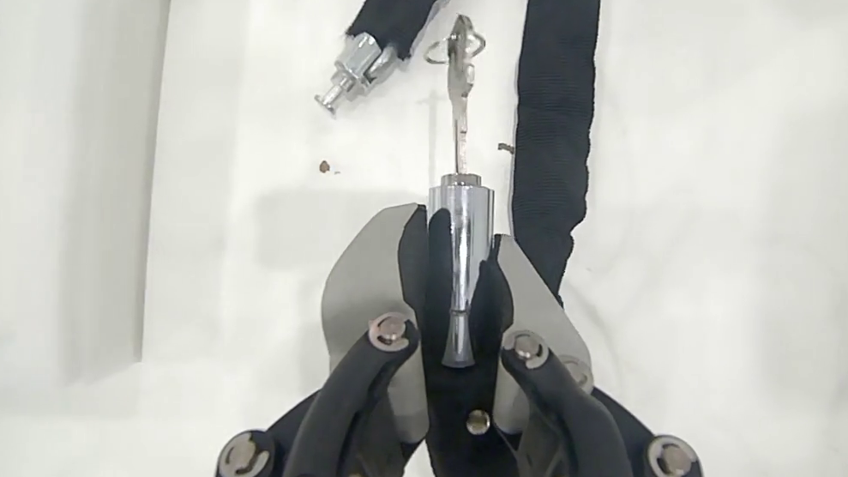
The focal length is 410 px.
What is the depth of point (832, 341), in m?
0.21
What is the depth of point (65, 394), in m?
0.17
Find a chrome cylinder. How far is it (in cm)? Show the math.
Location: (470, 203)
Edge pixels: (460, 174), (460, 367)
Apparent size = 367 - 174 = 193 px
Actual size: about 5.4 cm
Depth = focal length * actual size / apparent size = 410 * 5.4 / 193 = 11.5 cm
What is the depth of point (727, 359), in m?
0.20
